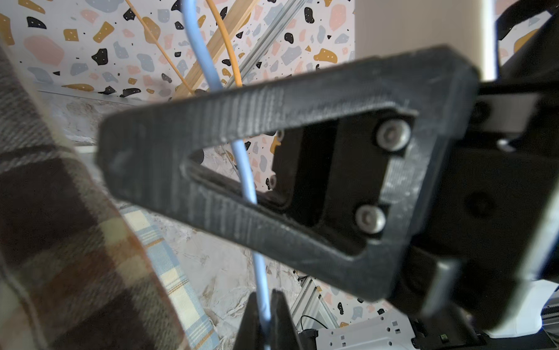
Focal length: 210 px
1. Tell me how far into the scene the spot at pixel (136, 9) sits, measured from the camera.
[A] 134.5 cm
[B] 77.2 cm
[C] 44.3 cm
[C] 44.3 cm
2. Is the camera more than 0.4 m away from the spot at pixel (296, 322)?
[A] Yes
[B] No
[A] Yes
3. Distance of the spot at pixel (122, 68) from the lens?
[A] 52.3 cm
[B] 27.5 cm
[A] 52.3 cm
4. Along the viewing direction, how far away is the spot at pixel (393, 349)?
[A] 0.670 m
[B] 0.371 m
[B] 0.371 m
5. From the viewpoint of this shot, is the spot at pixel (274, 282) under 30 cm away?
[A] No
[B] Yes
[A] No
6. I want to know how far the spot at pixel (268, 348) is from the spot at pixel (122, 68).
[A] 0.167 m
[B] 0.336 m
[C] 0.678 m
[C] 0.678 m
